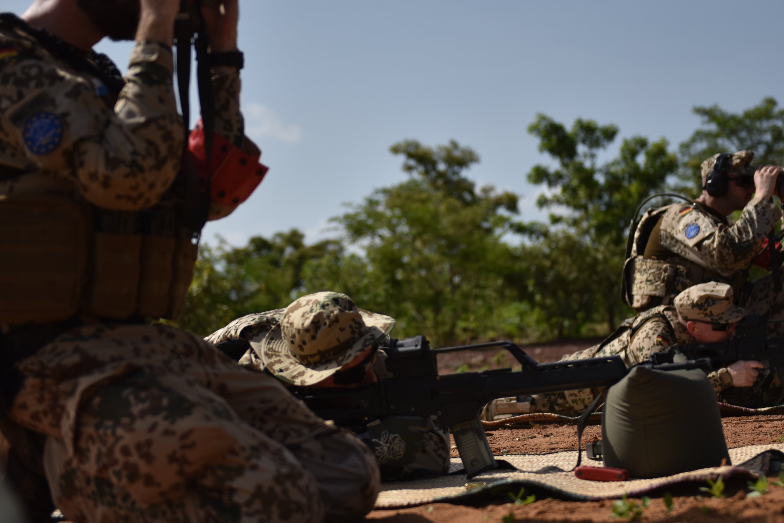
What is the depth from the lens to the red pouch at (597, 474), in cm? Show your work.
Opposite edges: (573, 472), (628, 475)
Real size parallel to the image plane ≈ 22.9 cm
Size in the image = √((628 - 573)² + (475 - 472)²) = 55 px
Focal length ≈ 840 px
Distance from the camera = focal length · real size / size in the image = 840 · 22.9 / 55 = 349.7 cm
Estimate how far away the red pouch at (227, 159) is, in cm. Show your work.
Opposite edges: (198, 121), (246, 199)
Real size parallel to the image plane ≈ 33.4 cm
Size in the image = √((246 - 198)² + (199 - 121)²) = 92 px
Distance from the camera = focal length · real size / size in the image = 840 · 33.4 / 92 = 305.0 cm
